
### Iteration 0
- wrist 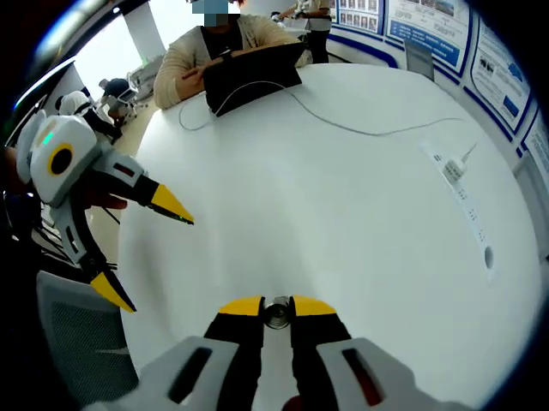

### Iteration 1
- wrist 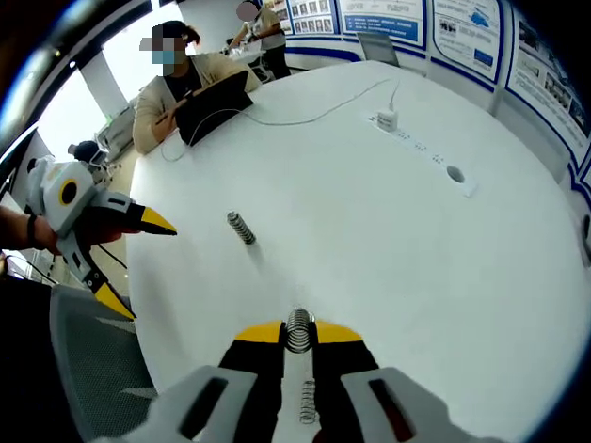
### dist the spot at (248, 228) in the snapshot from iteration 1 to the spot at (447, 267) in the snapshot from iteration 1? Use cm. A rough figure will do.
25 cm.

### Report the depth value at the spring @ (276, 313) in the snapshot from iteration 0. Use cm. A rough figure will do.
10 cm.

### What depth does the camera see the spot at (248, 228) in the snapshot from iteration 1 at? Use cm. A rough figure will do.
24 cm.

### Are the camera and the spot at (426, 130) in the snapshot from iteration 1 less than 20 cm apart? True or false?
False.

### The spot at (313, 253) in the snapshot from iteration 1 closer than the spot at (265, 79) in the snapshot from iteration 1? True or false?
True.

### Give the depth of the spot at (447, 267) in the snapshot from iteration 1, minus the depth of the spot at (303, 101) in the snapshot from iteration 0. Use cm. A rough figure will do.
-13 cm.

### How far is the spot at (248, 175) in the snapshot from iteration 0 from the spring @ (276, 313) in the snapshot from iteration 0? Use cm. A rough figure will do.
19 cm.

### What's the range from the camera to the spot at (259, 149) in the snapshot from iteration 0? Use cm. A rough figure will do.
26 cm.

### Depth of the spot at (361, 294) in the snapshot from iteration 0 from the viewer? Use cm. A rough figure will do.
16 cm.

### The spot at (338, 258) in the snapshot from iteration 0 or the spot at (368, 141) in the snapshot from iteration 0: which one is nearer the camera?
The spot at (338, 258) in the snapshot from iteration 0.

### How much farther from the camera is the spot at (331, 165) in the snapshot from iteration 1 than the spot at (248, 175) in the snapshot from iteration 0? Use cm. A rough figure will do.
7 cm.

